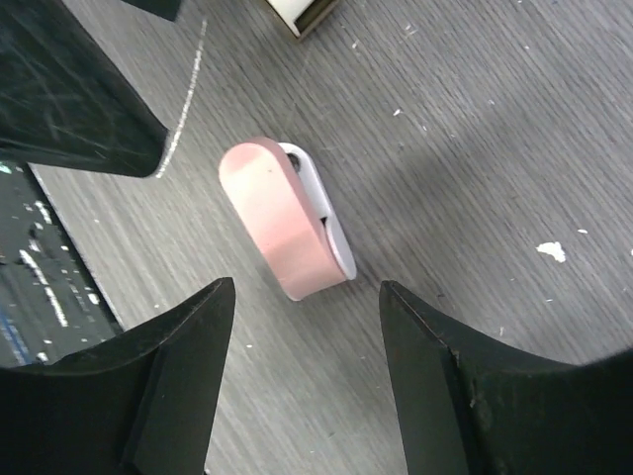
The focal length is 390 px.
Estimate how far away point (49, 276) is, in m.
0.212
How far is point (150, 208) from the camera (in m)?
0.194
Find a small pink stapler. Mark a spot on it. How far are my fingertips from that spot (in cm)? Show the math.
Where the fingertips would meet: at (305, 288), depth ≈ 14.9 cm
Small pink stapler: at (271, 182), depth ≈ 13.0 cm
Forward = object depth - fingertip depth = 13.0 - 14.9 = -1.9 cm
Right of the fingertips ≈ -1.1 cm
Down from the fingertips ≈ -3.8 cm
Total distance = sqrt(forward^2 + right^2 + down^2) = sqrt((-1.9)^2 + (-1.1)^2 + (-3.8)^2) = 4.4 cm
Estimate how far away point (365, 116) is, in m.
0.166
